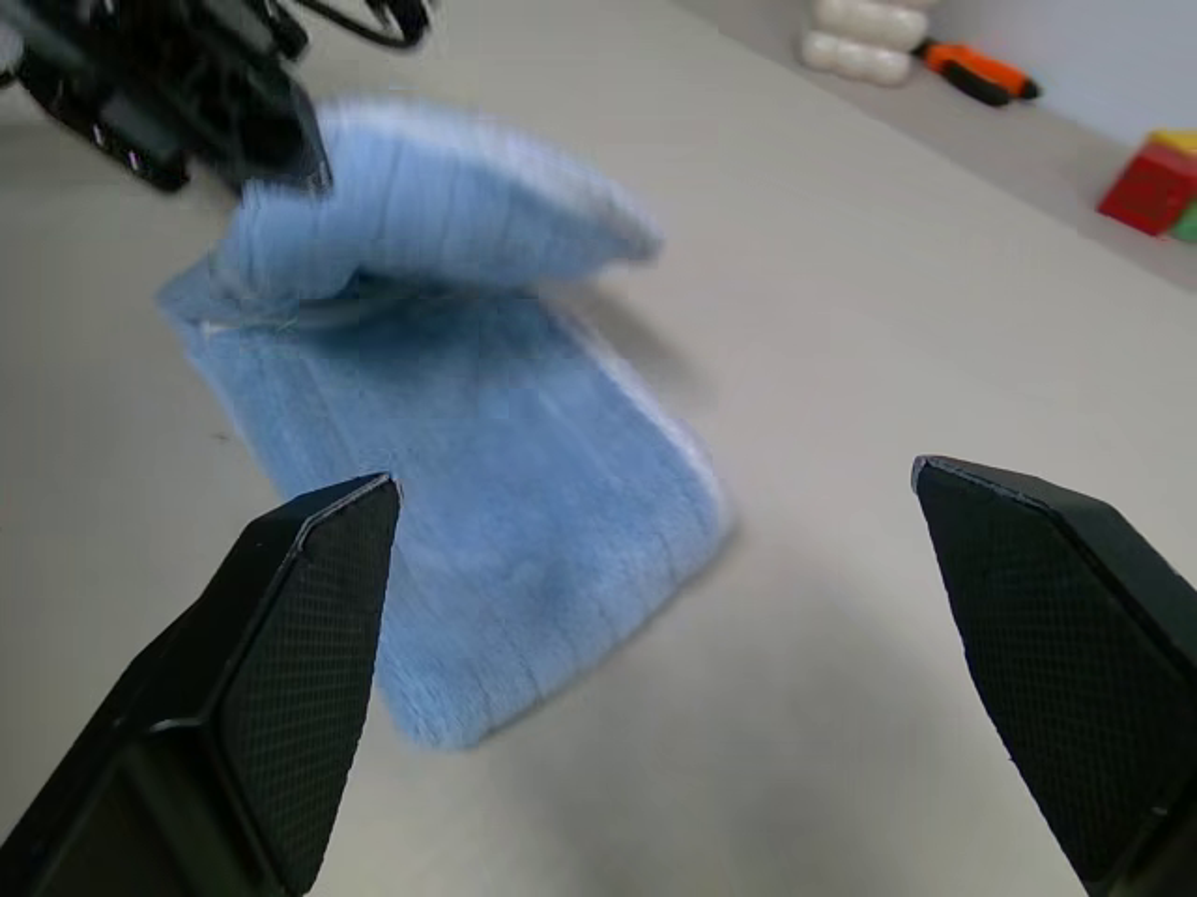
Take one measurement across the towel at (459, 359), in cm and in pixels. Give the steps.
Physical span ≈ 14.6 cm
Opposite edges: (320, 114), (619, 641)
Span in the image = √((619 - 320)² + (641 - 114)²) = 606 px
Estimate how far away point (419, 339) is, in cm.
25.1
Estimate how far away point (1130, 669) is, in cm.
6.2
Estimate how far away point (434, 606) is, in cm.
19.3
